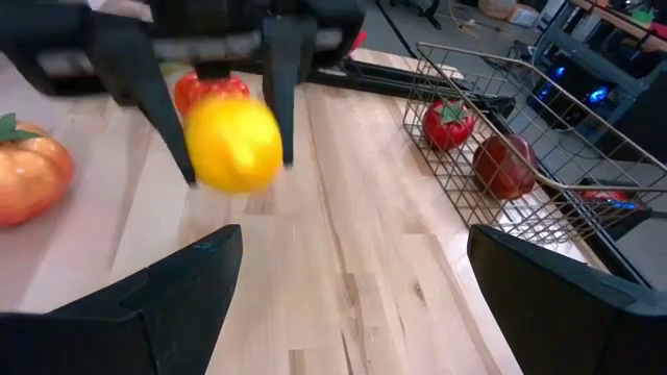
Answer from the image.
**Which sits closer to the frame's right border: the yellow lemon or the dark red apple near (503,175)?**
the dark red apple

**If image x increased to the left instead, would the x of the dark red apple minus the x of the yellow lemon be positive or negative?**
negative

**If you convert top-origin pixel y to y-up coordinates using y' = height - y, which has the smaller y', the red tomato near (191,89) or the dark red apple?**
the dark red apple

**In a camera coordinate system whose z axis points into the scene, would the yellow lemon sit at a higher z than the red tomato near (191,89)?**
no

